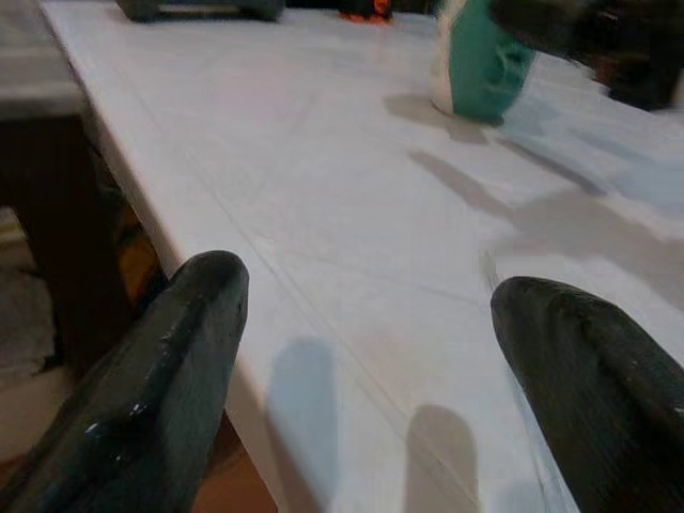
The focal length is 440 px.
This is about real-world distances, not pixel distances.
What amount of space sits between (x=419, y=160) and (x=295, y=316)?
160mm

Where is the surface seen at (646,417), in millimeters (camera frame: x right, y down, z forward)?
(41, 22, 59)

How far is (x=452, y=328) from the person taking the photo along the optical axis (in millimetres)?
161

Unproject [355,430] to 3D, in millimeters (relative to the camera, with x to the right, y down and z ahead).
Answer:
(2, 49, 123)

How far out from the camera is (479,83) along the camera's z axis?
324 millimetres

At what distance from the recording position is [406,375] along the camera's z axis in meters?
0.14

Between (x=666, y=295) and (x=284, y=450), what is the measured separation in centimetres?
18.1

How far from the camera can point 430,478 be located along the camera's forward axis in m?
0.11

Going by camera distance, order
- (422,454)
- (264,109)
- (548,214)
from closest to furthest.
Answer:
(422,454)
(548,214)
(264,109)

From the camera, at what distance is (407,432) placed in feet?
0.41

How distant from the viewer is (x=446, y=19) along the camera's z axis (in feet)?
1.05

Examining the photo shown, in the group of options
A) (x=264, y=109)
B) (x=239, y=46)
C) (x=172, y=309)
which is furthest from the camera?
(x=239, y=46)

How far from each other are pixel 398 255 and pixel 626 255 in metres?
0.12

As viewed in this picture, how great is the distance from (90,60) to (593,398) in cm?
42.7

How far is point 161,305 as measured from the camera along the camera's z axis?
74mm

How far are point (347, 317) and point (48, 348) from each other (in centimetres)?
79.1

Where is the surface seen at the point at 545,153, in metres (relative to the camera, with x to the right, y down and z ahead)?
(0.145, -0.076, 0.317)

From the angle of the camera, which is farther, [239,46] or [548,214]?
[239,46]

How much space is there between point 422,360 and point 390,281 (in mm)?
41

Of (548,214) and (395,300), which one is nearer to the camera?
(395,300)

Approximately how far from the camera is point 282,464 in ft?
0.42

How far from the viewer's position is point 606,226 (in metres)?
0.24

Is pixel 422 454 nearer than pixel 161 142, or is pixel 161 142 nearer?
pixel 422 454
